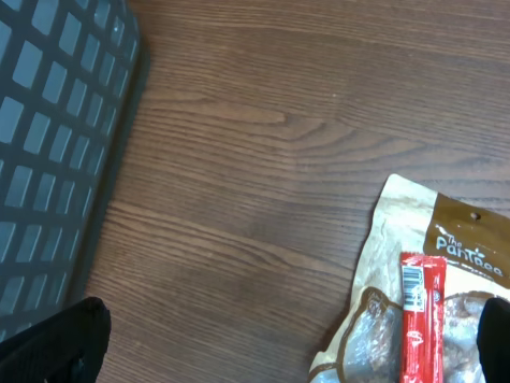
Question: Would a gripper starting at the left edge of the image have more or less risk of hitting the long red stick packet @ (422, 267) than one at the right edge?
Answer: Less

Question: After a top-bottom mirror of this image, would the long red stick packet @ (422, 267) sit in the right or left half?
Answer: Right

